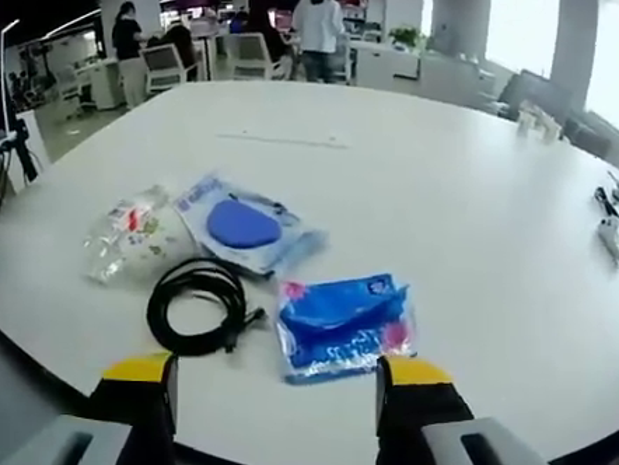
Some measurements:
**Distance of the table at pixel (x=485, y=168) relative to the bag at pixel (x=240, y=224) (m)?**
0.560 metres

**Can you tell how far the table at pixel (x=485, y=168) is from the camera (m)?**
0.590 metres

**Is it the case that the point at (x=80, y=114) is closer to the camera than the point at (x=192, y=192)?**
No

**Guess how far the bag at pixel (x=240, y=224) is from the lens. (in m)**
0.382 metres

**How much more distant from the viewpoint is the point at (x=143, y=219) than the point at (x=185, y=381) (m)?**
0.085 metres

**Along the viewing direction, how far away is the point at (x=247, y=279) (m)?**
0.327 metres

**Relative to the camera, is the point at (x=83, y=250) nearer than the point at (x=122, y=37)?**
Yes

